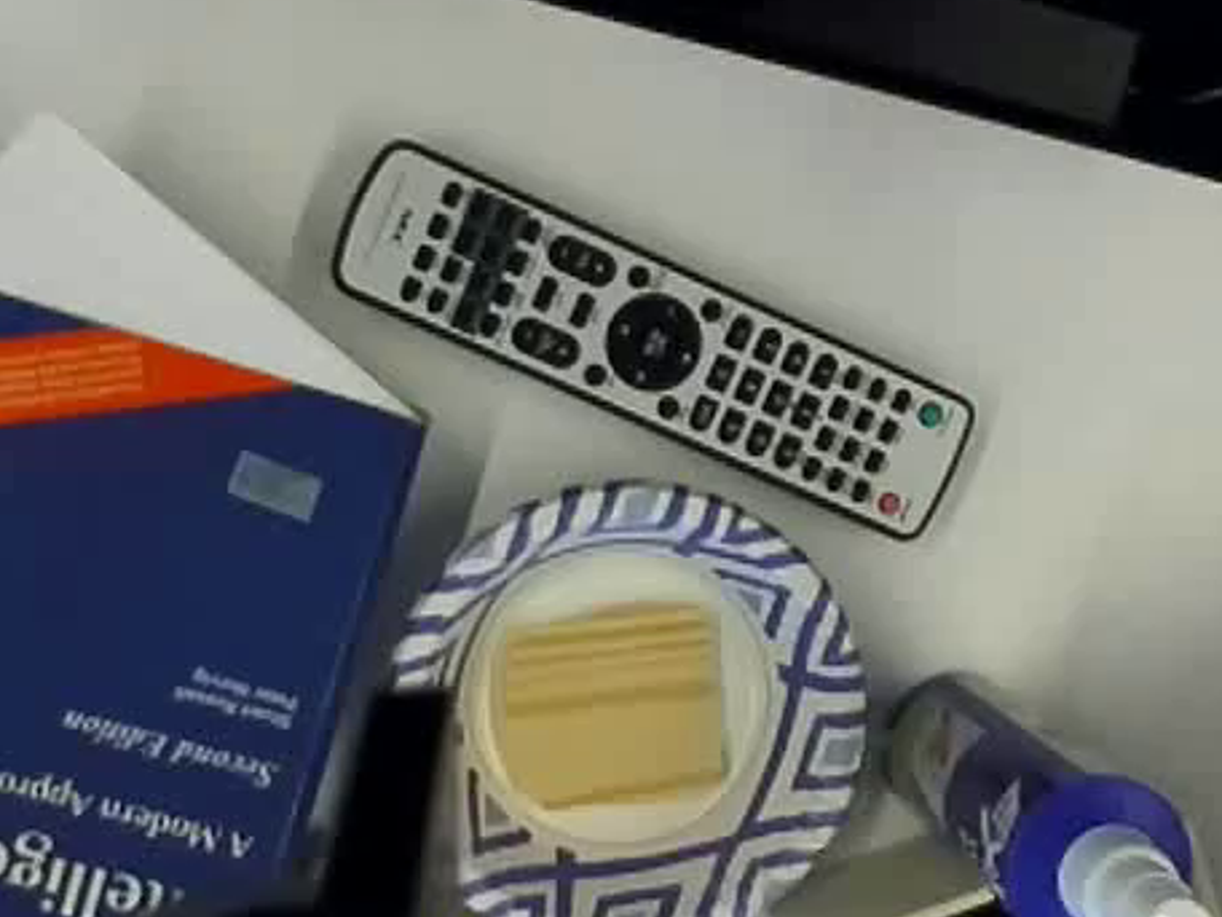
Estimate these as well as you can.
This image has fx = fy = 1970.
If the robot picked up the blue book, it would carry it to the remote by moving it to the right in the frame.
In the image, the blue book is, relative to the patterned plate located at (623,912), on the left.
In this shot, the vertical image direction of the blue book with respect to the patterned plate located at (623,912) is up.
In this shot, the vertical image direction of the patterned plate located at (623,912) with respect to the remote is down.
